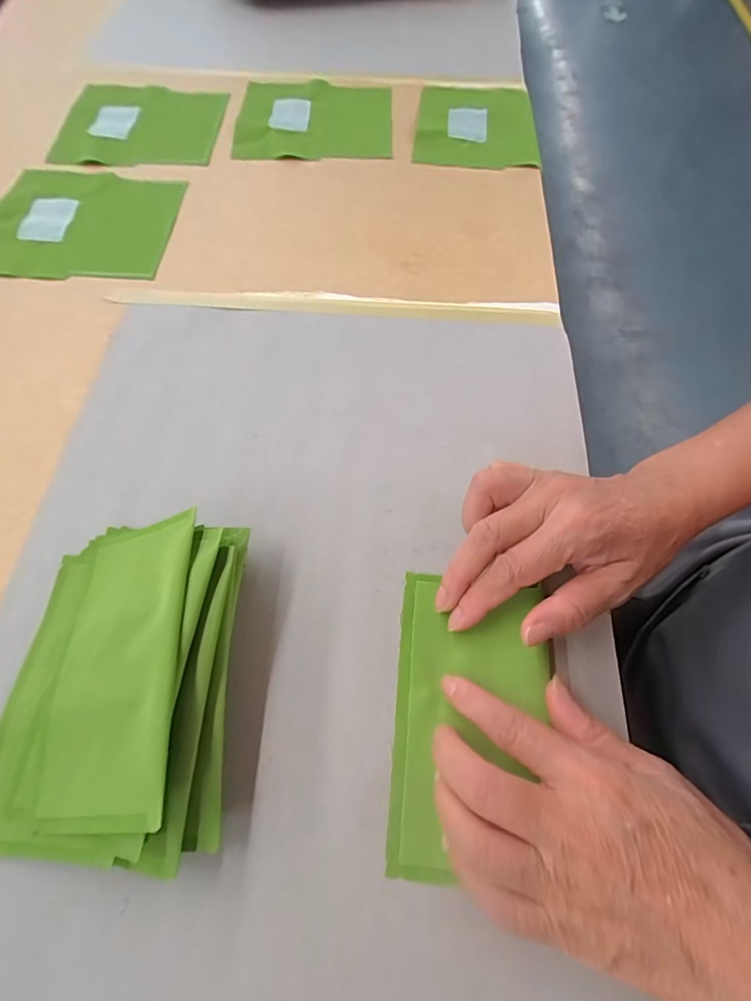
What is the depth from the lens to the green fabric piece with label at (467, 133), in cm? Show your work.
Edges: (415, 127), (535, 130)
Actual span across the view ≈ 13.0 cm
Apparent span = √((535 - 415)² + (130 - 127)²) = 120 px
Focal length ≈ 480 px
Distance from the camera = focal length × actual span / apparent span = 480 × 13.0 / 120 = 52.0 cm
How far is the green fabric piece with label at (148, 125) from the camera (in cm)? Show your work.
Edges: (63, 123), (220, 129)
Actual span across the view ≈ 16.6 cm
Apparent span = √((220 - 63)² + (129 - 123)²) = 157 px
Distance from the camera = focal length × actual span / apparent span = 480 × 16.6 / 157 = 50.8 cm
